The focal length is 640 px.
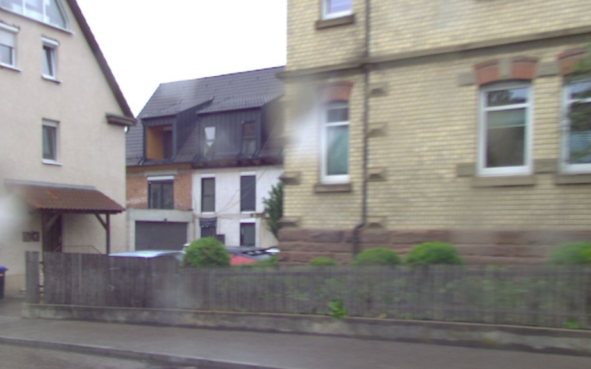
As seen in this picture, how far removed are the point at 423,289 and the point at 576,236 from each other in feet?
8.87

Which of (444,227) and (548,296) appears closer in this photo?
(548,296)

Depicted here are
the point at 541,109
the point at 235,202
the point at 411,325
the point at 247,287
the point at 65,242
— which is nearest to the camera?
the point at 411,325

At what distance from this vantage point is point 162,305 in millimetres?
12062

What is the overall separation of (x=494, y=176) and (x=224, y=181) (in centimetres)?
2592

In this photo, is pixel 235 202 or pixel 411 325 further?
pixel 235 202

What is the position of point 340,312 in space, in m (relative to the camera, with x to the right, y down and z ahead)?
(0.68, 1.92, 9.79)

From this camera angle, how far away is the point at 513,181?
417 inches

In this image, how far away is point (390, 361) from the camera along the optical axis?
9.11 metres

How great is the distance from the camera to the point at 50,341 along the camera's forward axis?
10962 mm

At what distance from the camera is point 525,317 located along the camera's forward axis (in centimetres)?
835

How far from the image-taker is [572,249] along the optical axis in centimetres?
1012

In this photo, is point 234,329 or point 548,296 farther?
point 234,329

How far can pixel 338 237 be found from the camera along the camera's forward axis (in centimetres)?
1194

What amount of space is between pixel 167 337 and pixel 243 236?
24.5m

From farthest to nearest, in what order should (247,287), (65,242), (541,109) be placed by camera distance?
(65,242), (247,287), (541,109)

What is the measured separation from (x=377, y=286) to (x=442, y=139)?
114 inches

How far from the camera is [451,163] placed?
1114cm

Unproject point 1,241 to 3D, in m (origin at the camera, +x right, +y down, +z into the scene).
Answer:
(-9.80, 1.81, 20.52)

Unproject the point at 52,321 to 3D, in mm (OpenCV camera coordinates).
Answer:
(-5480, 2983, 13776)

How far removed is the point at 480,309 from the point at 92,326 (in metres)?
7.86

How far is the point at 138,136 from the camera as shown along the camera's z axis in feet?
134

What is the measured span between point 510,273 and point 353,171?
420 centimetres
